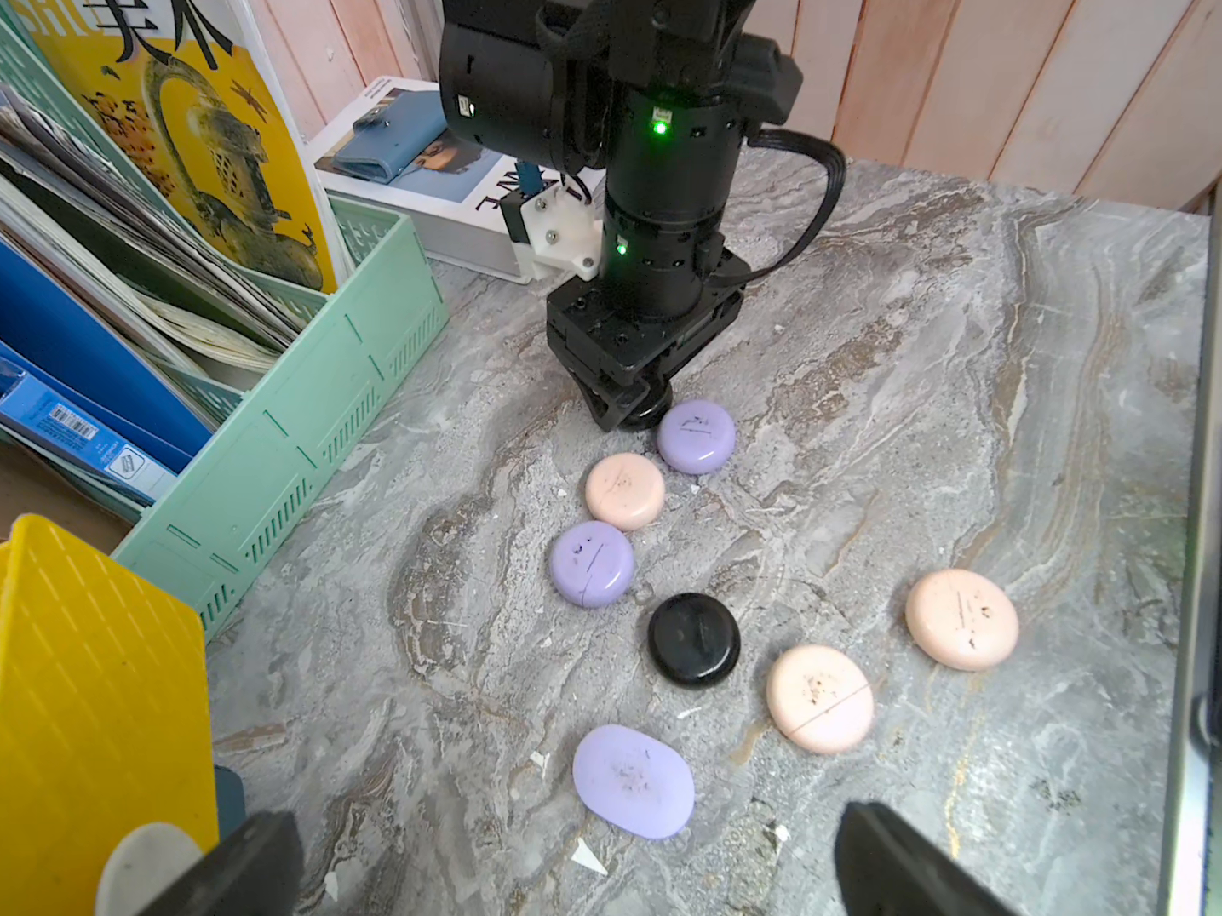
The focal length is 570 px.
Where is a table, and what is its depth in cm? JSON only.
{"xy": [915, 334], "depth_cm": 39.9}
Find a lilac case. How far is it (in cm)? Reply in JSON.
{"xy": [695, 436], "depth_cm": 36.0}
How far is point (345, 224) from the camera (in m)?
0.431
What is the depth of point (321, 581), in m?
0.372
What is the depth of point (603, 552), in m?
0.331
